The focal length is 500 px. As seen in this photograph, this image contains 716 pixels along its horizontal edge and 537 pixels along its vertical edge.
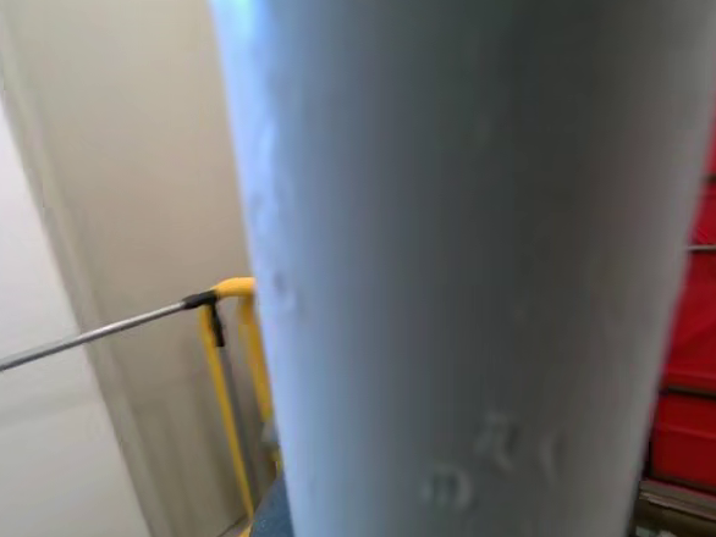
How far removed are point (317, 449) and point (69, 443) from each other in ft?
3.242

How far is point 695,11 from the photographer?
0.121 feet

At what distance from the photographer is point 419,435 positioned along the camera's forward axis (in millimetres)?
45

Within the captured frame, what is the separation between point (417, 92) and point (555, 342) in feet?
0.077

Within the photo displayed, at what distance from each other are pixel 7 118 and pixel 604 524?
0.994 metres

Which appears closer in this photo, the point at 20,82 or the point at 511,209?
the point at 511,209

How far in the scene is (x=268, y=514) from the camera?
3.15 inches

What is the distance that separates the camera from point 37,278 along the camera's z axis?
0.822m

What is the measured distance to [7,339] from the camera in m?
0.790

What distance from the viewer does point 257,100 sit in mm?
40

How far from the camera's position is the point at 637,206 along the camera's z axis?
0.039m

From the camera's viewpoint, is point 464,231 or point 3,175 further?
point 3,175

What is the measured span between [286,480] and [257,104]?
0.048m

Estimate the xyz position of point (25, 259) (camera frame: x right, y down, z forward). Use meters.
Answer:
(-0.553, -0.016, 0.809)

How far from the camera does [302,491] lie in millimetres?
57

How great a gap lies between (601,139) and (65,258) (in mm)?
999

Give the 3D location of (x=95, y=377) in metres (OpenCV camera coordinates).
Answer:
(-0.476, 0.198, 0.891)

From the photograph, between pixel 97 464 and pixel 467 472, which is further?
pixel 97 464

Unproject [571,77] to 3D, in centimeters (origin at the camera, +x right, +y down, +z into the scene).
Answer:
(1.5, -1.3, 3.4)

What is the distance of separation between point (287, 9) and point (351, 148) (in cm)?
1.1

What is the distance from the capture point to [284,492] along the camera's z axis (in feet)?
0.244
